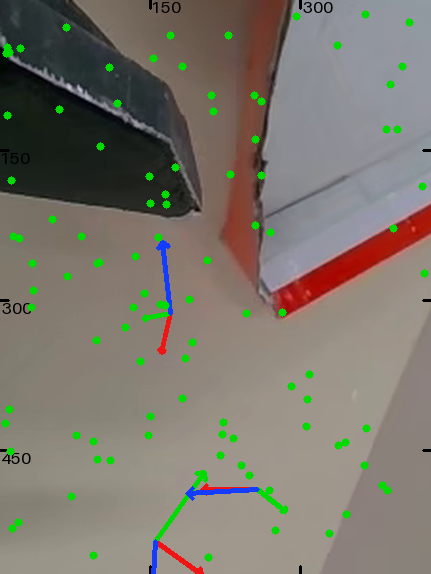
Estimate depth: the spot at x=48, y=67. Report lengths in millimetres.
64
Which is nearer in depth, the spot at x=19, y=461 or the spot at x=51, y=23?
spot at x=51, y=23
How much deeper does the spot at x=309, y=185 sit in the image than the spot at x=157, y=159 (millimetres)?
88
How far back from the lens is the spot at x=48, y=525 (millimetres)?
182
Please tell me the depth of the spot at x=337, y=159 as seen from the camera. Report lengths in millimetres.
169
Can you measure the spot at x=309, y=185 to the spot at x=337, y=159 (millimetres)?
8
